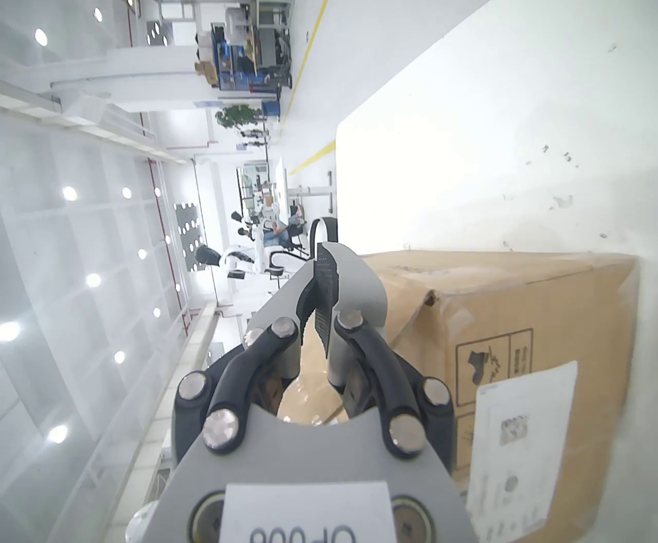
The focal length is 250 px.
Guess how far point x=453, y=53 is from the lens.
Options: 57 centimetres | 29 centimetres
29 centimetres

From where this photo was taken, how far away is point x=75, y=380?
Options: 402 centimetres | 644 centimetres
402 centimetres

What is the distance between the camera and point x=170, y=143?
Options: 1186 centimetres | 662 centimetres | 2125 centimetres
662 centimetres

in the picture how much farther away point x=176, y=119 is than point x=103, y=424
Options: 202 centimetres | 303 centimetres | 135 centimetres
202 centimetres

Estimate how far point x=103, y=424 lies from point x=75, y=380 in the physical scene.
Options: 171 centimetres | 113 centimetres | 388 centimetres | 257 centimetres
113 centimetres

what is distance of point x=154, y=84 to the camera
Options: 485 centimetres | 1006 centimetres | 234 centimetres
485 centimetres

